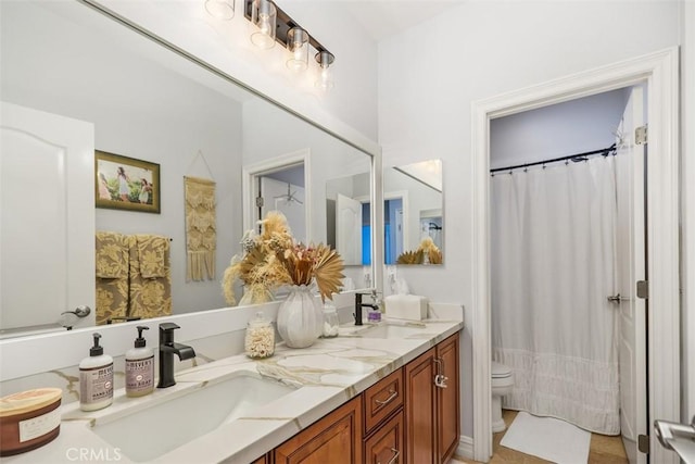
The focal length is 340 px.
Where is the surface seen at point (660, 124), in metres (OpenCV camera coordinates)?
(1.43, -0.49, 1.54)

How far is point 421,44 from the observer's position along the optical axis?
225 centimetres

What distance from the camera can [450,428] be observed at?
186cm

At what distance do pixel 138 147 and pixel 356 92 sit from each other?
4.81 feet

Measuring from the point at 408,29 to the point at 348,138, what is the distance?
0.93m

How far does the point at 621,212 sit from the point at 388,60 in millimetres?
1786

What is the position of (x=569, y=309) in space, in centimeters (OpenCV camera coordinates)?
(165, 57, 251)

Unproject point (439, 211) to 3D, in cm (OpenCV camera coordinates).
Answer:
(58, -13, 214)

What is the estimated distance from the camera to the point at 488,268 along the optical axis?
1.99 meters

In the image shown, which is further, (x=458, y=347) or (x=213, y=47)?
(x=458, y=347)

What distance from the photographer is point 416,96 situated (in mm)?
2254

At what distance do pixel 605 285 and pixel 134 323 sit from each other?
9.31 ft

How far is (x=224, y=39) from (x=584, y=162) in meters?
2.56

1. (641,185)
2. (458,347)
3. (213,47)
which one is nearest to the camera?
(213,47)

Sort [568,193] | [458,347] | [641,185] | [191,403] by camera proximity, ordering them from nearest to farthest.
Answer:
[191,403] → [641,185] → [458,347] → [568,193]

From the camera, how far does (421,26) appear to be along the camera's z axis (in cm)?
225

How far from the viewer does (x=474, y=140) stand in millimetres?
2021

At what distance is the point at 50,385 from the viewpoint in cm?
85

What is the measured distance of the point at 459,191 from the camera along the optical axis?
2078 millimetres

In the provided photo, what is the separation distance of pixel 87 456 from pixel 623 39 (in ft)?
8.20

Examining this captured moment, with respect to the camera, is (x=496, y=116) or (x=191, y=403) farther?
(x=496, y=116)

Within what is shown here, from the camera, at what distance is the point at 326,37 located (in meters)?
1.94
